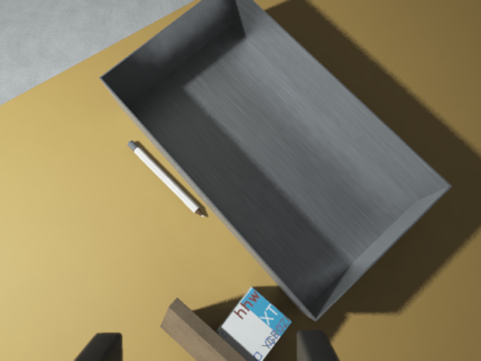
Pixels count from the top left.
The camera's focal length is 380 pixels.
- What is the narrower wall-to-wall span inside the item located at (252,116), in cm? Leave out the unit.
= 19
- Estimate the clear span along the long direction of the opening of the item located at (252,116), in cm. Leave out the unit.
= 34
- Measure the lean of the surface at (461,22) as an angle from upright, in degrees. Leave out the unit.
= 90
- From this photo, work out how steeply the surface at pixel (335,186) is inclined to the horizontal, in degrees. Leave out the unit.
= 0
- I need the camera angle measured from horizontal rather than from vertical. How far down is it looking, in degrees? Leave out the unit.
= 76
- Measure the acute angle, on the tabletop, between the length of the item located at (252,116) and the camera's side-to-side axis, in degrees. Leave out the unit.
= 48
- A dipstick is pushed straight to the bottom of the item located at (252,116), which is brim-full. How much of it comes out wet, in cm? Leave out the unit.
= 8
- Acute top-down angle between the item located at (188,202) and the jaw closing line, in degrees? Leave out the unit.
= 45
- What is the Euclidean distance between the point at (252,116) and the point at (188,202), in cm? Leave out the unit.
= 14
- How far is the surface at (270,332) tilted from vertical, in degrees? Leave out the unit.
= 90
